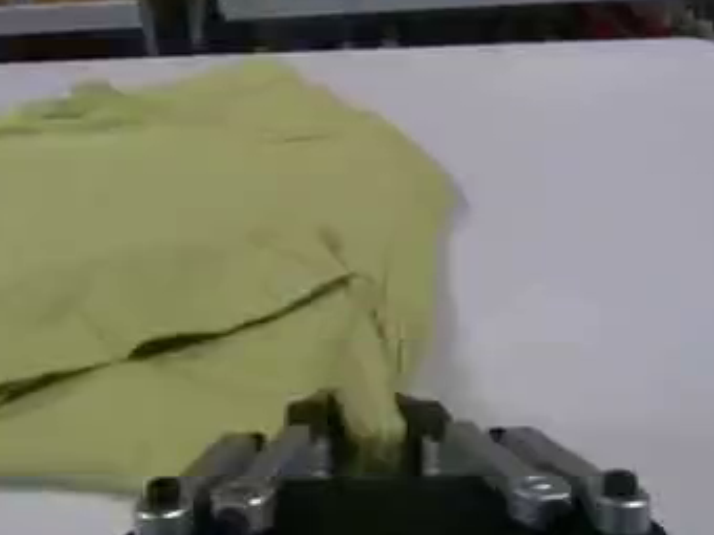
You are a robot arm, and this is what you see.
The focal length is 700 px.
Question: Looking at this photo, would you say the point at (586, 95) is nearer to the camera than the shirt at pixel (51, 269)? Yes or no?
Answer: No.

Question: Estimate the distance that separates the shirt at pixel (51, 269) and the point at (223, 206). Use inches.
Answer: 3.5

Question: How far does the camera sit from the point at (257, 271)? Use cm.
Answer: 30.1

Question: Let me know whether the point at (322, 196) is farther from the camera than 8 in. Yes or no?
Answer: Yes.

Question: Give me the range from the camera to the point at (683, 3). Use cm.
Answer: 127.0

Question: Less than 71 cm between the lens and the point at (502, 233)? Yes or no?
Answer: Yes.

